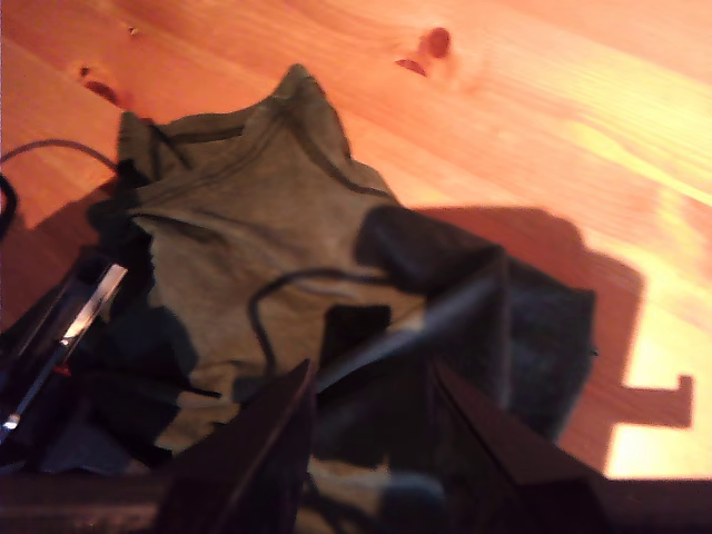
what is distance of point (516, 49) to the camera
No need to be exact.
24 centimetres
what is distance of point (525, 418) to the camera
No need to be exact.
21 centimetres
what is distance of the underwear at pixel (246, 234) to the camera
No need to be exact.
25 centimetres
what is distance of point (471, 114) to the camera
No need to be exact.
24 centimetres
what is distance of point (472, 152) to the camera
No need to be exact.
24 centimetres
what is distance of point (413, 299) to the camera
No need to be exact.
23 centimetres
